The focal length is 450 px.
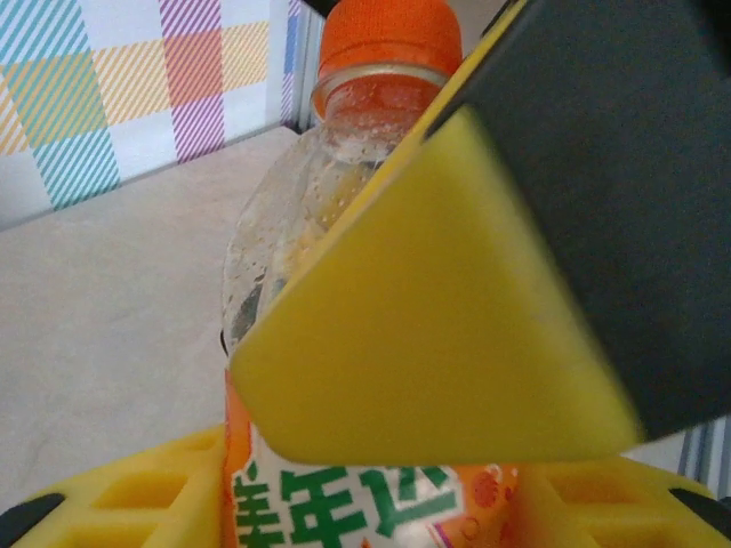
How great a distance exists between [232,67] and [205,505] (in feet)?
2.235

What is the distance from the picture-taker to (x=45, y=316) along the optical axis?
0.429m

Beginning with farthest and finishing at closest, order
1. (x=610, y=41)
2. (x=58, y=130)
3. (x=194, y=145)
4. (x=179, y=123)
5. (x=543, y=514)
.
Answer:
(x=194, y=145) > (x=179, y=123) > (x=58, y=130) > (x=543, y=514) > (x=610, y=41)

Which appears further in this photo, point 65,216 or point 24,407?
point 65,216

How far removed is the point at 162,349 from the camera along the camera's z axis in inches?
16.94

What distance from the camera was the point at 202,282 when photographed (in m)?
0.497

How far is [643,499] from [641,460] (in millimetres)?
485

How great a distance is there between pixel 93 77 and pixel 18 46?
0.074m

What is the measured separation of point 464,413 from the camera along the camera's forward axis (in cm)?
4.2

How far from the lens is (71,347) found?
0.413m

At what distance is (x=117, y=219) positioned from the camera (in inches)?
21.14

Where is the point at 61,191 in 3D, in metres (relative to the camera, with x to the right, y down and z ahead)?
(-0.355, -0.100, 0.529)

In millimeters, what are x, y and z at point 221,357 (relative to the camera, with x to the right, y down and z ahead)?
(-134, 80, 436)

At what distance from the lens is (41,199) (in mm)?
515

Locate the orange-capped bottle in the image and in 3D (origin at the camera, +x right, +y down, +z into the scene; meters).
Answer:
[297,228], at (-0.010, -0.007, 0.070)

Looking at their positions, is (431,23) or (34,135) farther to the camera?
(34,135)

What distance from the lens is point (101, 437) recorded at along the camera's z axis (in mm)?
363

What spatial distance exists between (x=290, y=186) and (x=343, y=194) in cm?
1.3
